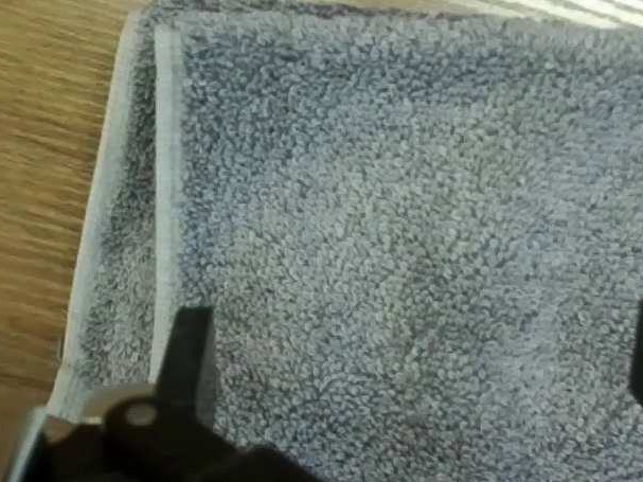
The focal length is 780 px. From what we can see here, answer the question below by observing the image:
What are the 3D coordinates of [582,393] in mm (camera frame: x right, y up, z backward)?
(77, -45, -231)

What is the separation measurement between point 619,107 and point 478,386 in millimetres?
90

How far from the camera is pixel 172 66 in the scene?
8.54 inches

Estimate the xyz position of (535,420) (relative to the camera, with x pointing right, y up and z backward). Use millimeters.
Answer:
(63, -53, -232)

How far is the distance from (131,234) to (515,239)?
0.367 feet

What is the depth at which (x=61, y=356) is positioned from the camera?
0.238 meters

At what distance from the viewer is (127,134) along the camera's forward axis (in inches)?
8.85

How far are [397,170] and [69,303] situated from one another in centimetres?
10.6

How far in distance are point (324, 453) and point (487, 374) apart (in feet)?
0.177

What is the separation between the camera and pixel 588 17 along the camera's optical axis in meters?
0.225

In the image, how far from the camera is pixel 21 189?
0.771ft

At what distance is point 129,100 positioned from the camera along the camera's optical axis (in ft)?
0.734

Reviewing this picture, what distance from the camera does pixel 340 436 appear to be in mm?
232

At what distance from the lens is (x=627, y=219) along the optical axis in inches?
8.97

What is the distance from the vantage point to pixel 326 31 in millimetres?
218

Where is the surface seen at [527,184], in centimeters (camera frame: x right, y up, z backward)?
(5.9, 1.6, -22.5)

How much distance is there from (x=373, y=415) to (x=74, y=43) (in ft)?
0.467

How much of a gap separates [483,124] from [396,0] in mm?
44
